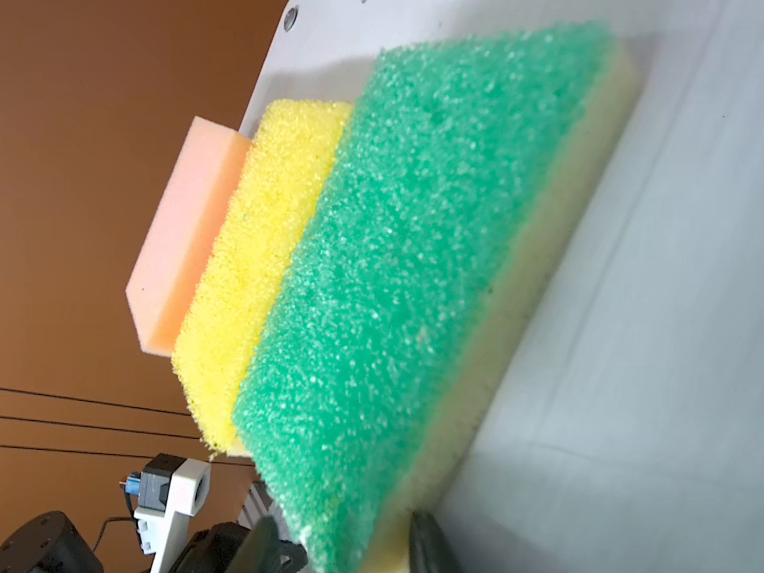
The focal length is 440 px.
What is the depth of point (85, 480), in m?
0.639
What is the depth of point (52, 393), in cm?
58.5
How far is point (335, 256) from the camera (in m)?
0.119
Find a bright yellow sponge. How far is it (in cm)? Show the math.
Pixel: (287, 170)
Edges: (201, 429), (302, 101)
Size in the image = √((302 - 201)² + (429 - 101)²) = 343 px
Actual size ≈ 11.8 cm
Distance from the camera = focal length · actual size / size in the image = 440 · 11.8 / 343 = 15.1 cm
